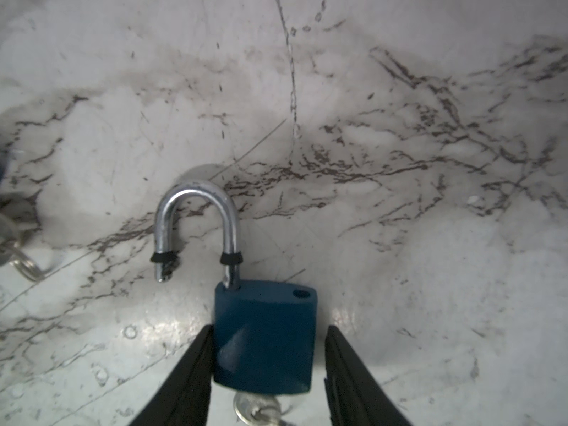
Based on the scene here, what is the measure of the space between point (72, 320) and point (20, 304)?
0.82 inches

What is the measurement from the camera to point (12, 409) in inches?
3.88

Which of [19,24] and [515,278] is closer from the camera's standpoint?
[19,24]

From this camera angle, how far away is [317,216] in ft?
0.30

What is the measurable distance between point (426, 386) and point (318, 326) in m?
0.05

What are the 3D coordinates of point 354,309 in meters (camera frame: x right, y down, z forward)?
(0.028, 0.037, 0.100)

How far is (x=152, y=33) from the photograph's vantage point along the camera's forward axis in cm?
7.9

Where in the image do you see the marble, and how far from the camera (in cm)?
(441, 258), 9.9 cm

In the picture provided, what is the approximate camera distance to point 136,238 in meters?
0.09

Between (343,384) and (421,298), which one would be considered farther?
(421,298)

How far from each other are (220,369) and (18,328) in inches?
3.35

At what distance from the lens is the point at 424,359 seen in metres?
0.11

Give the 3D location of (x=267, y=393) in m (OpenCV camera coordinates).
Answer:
(-0.006, 0.061, 0.088)

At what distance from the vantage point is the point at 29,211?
86mm

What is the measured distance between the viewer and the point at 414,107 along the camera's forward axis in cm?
8.9

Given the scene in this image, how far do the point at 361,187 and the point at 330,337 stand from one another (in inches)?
2.11

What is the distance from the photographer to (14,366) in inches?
3.76

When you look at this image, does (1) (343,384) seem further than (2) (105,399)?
No
